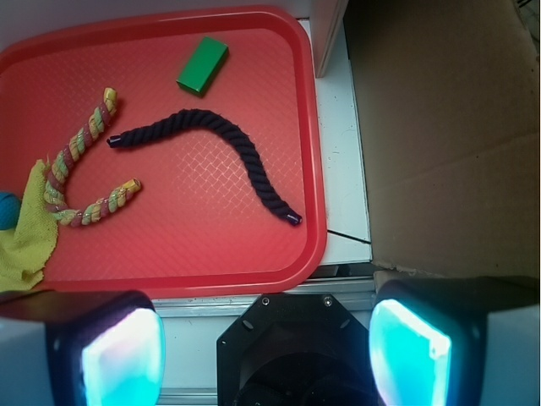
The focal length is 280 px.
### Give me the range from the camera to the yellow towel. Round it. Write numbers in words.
Twenty-eight centimetres.

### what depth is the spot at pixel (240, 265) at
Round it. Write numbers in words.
Twenty-nine centimetres.

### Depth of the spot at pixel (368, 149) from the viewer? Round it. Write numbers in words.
Twenty-eight centimetres.

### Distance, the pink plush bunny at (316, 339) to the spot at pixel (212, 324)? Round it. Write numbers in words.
Not in view.

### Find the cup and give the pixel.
Not in view.

